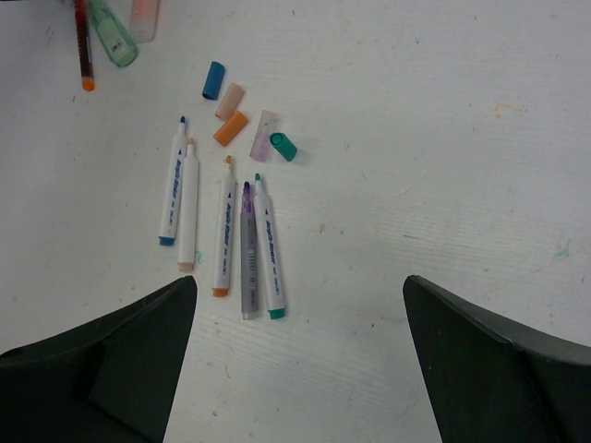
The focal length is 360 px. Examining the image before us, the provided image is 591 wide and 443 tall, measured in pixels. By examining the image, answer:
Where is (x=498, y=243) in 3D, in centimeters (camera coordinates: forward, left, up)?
(23.6, -12.8, -1.0)

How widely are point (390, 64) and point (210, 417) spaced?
0.300 meters

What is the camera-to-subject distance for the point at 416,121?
0.262 metres

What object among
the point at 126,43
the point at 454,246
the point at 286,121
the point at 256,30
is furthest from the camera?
the point at 126,43

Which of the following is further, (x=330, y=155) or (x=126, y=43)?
(x=126, y=43)

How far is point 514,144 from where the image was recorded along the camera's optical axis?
242mm

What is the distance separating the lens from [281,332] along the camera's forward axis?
0.267 m

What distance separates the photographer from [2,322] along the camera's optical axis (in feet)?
1.122

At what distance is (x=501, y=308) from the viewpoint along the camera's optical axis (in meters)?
0.230

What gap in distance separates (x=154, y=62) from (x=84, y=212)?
15.5cm

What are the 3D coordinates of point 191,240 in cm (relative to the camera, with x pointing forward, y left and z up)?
(29.3, 9.0, -1.1)

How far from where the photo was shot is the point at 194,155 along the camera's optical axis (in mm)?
306

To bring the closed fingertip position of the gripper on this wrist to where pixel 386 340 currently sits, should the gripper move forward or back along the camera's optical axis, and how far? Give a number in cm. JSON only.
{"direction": "forward", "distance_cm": 9.7}

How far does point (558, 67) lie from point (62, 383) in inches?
12.20

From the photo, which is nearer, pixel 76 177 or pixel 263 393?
pixel 263 393

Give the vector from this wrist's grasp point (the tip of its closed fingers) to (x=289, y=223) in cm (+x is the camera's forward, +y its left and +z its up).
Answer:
(12.8, 0.9, 2.0)

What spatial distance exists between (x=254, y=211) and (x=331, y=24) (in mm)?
165

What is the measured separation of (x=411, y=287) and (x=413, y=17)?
23.0cm

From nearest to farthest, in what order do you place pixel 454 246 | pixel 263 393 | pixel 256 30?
pixel 454 246 → pixel 263 393 → pixel 256 30

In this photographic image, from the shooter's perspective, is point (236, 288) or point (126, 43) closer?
point (236, 288)

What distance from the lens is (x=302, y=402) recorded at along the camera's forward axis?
255 mm

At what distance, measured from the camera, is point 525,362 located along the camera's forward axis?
0.231 feet

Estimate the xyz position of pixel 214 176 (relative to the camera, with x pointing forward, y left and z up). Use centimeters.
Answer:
(30.1, 7.3, 4.2)

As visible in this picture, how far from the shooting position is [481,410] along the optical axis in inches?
3.39

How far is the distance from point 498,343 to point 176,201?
26.9 centimetres

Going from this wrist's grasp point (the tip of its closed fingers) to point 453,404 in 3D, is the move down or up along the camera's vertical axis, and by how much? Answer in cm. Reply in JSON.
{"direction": "down", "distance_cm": 3.2}

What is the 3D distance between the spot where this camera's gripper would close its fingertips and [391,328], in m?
0.126
